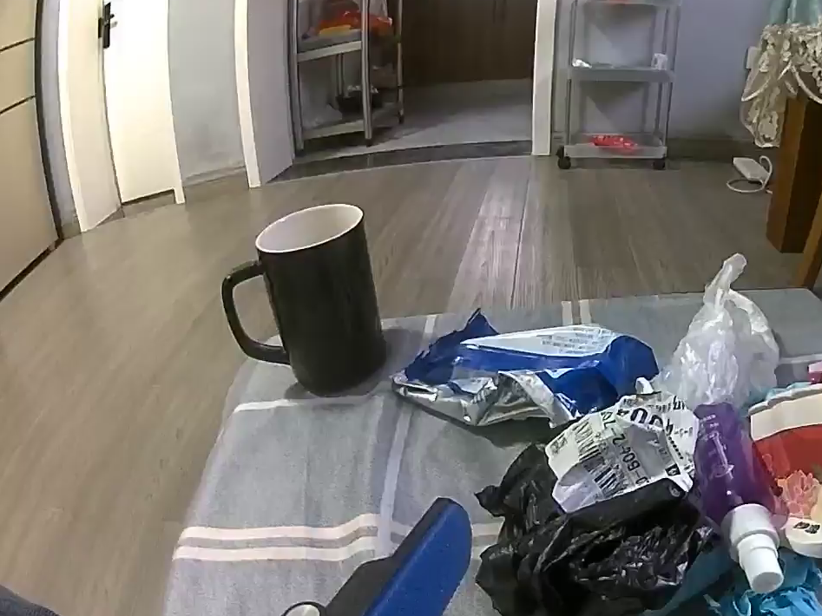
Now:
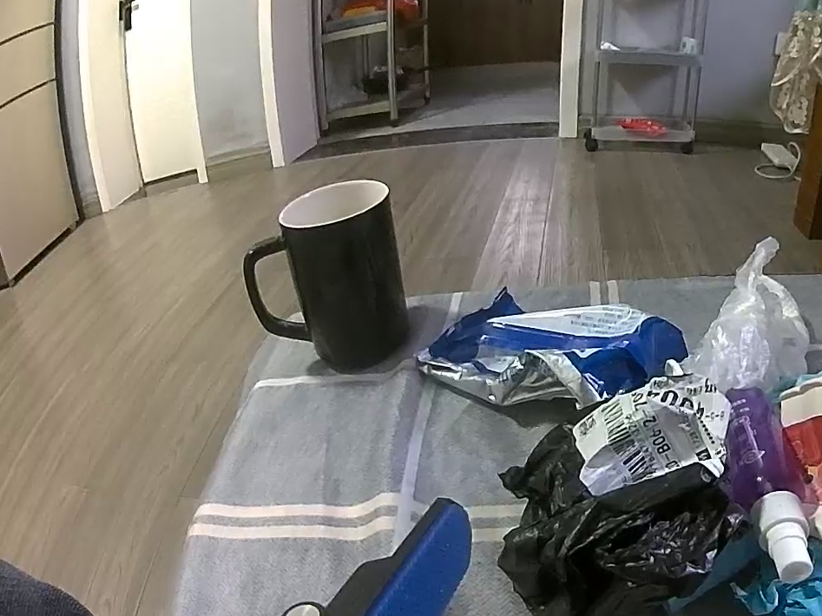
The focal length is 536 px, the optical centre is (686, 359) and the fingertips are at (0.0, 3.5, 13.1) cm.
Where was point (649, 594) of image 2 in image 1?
[624, 608]
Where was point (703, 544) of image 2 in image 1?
[674, 557]
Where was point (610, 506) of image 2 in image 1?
[583, 522]
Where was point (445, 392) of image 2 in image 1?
[422, 414]
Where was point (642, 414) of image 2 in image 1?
[611, 432]
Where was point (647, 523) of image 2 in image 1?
[619, 538]
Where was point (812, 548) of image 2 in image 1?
[783, 559]
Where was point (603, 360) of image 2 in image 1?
[575, 379]
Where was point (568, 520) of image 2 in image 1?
[542, 537]
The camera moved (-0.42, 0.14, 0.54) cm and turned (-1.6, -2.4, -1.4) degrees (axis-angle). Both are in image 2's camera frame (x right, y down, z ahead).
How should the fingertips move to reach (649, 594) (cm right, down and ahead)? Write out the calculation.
Match in image 1: (624, 608)
Lens distortion: too large to triangulate
Estimated depth ≈ 17.9 cm
Right of the camera ≈ -1.3 cm
Down from the camera ≈ 8.5 cm
From the fingertips = (right, down, depth) − fingertips = (-1.3, 8.5, 17.9) − (0.0, 3.5, 13.1) = (-1.3, 5.0, 4.8) cm
Would the fingertips close on that exact spot? no
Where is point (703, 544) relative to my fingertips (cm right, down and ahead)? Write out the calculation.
Match in image 1: (674, 557)
Lens distortion: too large to triangulate
Estimated depth ≈ 18.0 cm
Right of the camera ≈ 0.6 cm
Down from the camera ≈ 6.5 cm
From the fingertips = (right, down, depth) − fingertips = (0.6, 6.5, 18.0) − (0.0, 3.5, 13.1) = (0.6, 3.0, 4.9) cm
Would the fingertips close on that exact spot? no
